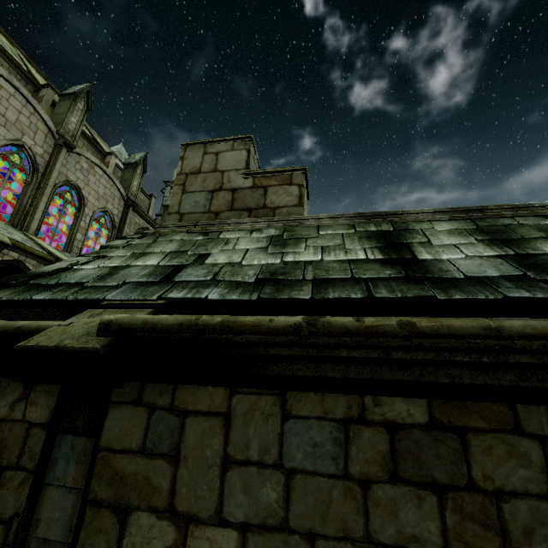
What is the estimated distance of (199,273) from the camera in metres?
2.77

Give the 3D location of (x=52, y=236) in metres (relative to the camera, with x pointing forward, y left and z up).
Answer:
(16.05, 12.96, 2.18)

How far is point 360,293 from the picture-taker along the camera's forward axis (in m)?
2.10

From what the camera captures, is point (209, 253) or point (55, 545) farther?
point (209, 253)

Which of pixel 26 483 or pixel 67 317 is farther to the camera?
pixel 67 317

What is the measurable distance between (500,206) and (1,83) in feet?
68.4

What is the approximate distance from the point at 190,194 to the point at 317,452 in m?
4.11

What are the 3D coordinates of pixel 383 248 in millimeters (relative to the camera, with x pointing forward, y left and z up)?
(2867, -1142, 264)

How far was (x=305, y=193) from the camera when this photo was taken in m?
4.36

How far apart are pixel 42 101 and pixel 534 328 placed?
26138 millimetres

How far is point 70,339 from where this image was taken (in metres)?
1.90

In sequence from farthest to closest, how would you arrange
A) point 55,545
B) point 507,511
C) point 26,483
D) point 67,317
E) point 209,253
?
1. point 209,253
2. point 67,317
3. point 26,483
4. point 55,545
5. point 507,511

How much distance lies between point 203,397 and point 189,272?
52.4 inches

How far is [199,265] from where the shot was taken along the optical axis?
9.73 ft

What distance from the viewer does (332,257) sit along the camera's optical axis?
280 cm

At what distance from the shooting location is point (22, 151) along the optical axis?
47.6 feet

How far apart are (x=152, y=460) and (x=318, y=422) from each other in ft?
3.65

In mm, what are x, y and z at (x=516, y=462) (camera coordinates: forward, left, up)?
(1469, -1301, -1012)

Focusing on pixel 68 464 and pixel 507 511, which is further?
pixel 68 464

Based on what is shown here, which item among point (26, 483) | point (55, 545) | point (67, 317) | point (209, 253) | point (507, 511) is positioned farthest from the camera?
point (209, 253)

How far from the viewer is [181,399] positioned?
74.5 inches

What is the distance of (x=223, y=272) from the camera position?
271 centimetres

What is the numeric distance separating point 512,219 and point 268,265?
2.80 m
